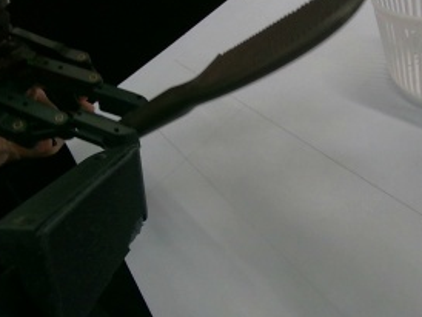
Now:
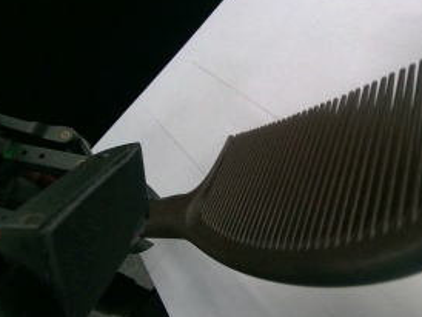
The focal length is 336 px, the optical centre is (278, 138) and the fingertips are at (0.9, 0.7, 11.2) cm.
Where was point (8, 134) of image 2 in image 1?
[35, 48]
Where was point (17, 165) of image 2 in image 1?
[37, 72]
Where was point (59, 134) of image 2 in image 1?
[76, 55]
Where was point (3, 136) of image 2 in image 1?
[31, 48]
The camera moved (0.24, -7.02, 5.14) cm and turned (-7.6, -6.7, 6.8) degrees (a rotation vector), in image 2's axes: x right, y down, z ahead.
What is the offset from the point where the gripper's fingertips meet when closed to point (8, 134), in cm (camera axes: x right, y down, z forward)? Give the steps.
Same point in image 1: (35, 48)
Lens distortion: small
Without the rotation = (35, 48) rotated by (7.6, 6.7, -6.8) degrees = (72, 34)
Parallax in y = 34 - 134 = -100 px
Pixels from centre = 34 - 138 = -104 px
Depth = (focal length * move down - pixels from centre * move ahead) / parallax = (336 * (-7.02) - (-104) * 5.14) / (-100) = (-2358.72 - (-534.56)) / (-100) = -1824.16 / (-100) = 18.2 cm
Right of the camera: about -14.8 cm
Down from the camera: about -0.2 cm
Offset = (right, down, depth) - fingertips = (-14.8, -0.2, 18.2) - (0.9, 0.7, 11.2) = (-15.7, -0.9, 7.0) cm
Between the fingers? no
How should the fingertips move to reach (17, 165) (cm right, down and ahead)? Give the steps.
Same point in image 1: (37, 72)
Lens distortion: small
Without the rotation = (37, 72) rotated by (7.6, 6.7, -6.8) degrees = (78, 57)
Parallax in y = 57 - 165 = -108 px
Pixels from centre = 57 - 138 = -81 px
Depth = (focal length * move down - pixels from centre * move ahead) / parallax = (336 * (-7.02) - (-81) * 5.14) / (-108) = (-2358.72 - (-416.34)) / (-108) = -1942.38 / (-108) = 18.0 cm
Right of the camera = (x - centre x) * depth / focal length = (17 - 278) * 18.0 / 336 = -14.0 cm
Down from the camera = (y - centre y) * depth / focal length = (165 - 138) * 18.0 / 336 = 1.4 cm
Offset = (right, down, depth) - fingertips = (-14.0, 1.4, 18.0) - (0.9, 0.7, 11.2) = (-14.9, 0.7, 6.8) cm
Between the fingers? no
